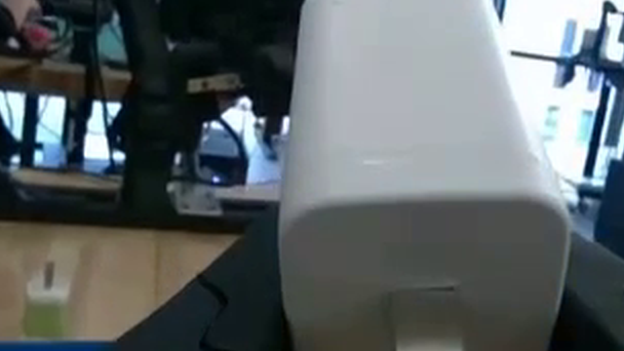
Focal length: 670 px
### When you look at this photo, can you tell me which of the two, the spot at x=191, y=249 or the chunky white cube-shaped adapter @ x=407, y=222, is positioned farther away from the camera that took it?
spot at x=191, y=249

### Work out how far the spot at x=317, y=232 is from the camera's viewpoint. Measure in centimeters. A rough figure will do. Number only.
7

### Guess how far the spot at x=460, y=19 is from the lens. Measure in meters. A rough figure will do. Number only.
0.08

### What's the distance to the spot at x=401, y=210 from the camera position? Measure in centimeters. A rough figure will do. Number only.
6

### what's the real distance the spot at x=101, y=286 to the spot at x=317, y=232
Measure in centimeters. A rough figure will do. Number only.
58

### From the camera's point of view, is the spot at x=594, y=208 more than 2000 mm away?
yes

